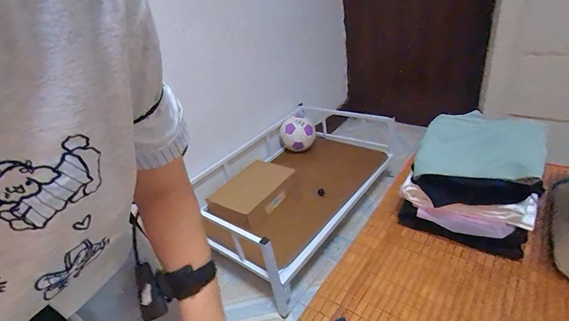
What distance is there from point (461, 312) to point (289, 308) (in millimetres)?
738

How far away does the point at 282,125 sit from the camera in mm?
1772

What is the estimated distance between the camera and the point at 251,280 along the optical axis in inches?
47.04

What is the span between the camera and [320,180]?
166.9 cm

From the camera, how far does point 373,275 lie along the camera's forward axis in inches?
25.20

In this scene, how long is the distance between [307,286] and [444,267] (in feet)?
2.338

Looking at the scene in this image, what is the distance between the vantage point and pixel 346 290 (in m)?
0.622

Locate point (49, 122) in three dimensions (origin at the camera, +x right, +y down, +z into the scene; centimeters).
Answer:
(-15.0, -2.4, 19.9)

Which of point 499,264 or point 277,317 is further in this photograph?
point 277,317

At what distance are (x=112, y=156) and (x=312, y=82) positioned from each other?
1758 millimetres

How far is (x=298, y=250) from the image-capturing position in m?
1.531

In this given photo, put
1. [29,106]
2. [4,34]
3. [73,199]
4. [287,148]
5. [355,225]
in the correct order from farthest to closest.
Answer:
1. [287,148]
2. [355,225]
3. [73,199]
4. [29,106]
5. [4,34]

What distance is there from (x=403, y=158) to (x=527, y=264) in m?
1.176

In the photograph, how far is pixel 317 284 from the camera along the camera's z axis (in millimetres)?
1228

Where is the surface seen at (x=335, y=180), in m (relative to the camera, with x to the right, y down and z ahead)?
(0.274, 0.107, 1.670)

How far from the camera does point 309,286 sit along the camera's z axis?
48.61 inches

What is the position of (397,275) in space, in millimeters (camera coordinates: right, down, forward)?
(227, 231, 629)

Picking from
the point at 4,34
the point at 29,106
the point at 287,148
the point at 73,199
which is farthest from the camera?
the point at 287,148

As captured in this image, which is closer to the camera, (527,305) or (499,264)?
(527,305)

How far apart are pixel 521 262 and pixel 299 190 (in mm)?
1108

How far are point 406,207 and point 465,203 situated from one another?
0.131 m

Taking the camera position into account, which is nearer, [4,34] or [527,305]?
[4,34]

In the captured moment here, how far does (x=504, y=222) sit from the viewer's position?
0.619 m
